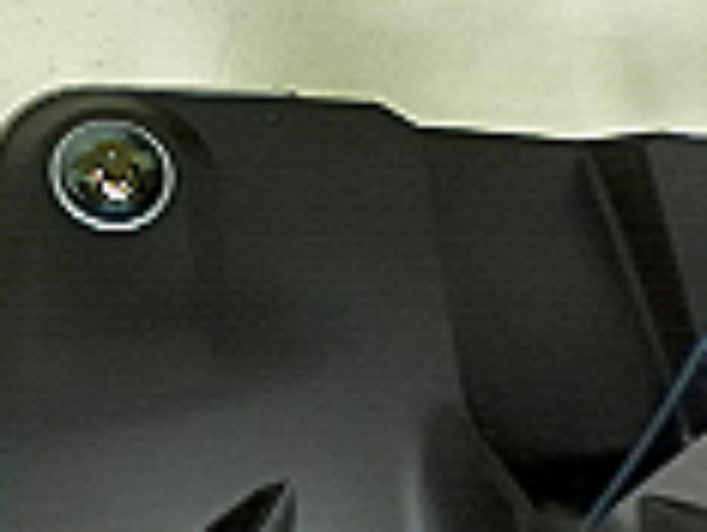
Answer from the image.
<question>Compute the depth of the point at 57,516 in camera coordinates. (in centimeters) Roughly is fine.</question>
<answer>Maybe 23 cm.</answer>
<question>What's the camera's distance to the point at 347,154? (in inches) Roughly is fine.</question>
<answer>I'd estimate 12 in.</answer>
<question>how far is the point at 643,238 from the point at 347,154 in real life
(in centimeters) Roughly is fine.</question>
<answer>I get 24 cm.</answer>
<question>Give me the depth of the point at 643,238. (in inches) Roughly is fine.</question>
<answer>Estimated at 16 in.</answer>
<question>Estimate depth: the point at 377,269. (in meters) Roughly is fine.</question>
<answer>I'd estimate 0.30 m.</answer>
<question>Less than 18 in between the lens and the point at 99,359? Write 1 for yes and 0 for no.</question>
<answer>1</answer>
